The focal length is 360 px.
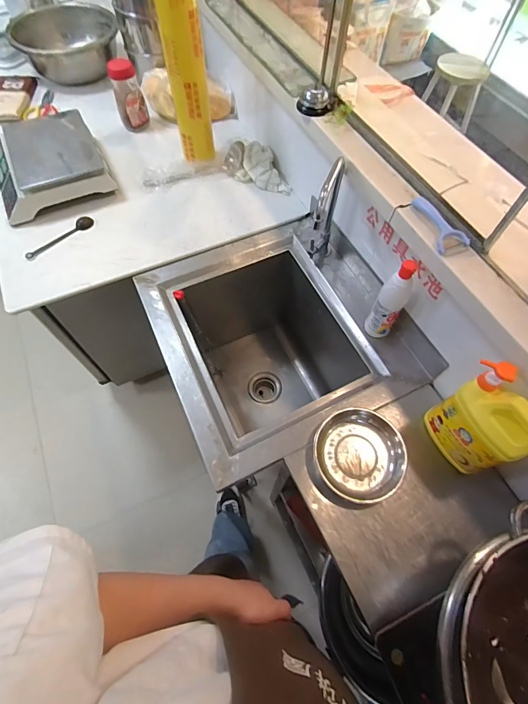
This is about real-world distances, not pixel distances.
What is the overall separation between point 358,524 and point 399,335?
43.2 centimetres

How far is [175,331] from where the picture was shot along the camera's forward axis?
2.839 ft

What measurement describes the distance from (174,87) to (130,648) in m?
1.16

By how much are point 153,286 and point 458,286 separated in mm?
699

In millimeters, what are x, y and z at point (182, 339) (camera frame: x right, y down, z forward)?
(-197, -30, 859)

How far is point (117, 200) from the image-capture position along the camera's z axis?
104.5cm

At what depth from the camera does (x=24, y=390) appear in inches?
63.72

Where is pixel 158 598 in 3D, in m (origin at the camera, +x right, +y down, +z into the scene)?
(-0.118, 0.277, 0.399)

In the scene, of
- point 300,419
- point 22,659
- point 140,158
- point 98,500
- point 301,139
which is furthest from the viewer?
point 98,500

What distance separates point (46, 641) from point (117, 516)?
143.1cm

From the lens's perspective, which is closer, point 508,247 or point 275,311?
point 508,247

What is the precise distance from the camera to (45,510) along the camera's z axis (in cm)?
145.2

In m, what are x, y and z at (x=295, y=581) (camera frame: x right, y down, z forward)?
(0.110, 0.808, 1.252)

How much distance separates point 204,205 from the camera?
41.12 inches

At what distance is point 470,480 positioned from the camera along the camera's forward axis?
706 mm

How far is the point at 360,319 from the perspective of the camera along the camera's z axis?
0.92 m

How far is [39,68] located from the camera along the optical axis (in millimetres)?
1262

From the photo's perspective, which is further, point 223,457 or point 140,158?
point 140,158

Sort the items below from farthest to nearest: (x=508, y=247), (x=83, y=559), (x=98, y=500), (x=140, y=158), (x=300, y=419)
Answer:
(x=98, y=500) → (x=140, y=158) → (x=300, y=419) → (x=508, y=247) → (x=83, y=559)

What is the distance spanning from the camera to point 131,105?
114.2 centimetres

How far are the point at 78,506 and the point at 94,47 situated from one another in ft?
5.71

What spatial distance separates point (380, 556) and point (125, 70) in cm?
147.5
